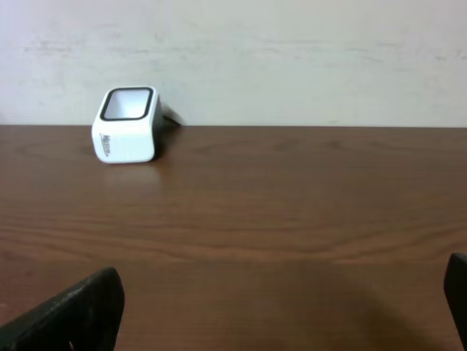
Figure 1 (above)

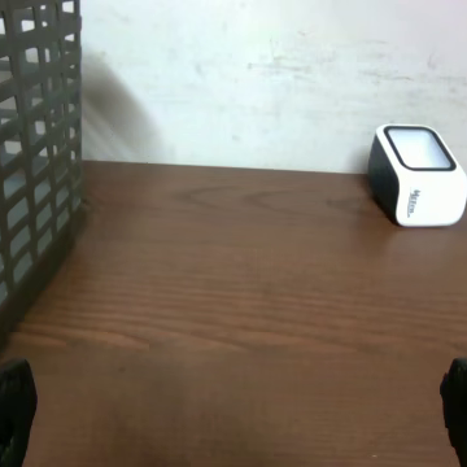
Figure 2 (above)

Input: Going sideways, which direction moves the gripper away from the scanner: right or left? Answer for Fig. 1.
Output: Right
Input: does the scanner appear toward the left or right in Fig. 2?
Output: Right
